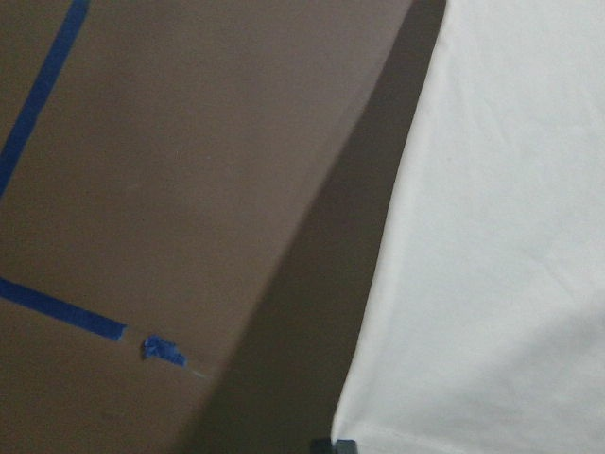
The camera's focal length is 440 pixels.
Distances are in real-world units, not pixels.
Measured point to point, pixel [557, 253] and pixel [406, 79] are 13.8 centimeters apart.
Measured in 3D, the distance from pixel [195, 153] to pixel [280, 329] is 11.1 centimeters.
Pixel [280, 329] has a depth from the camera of 25.0 centimeters.
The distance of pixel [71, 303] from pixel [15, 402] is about 6.0 centimeters.
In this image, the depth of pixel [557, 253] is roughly 26.2 centimeters.
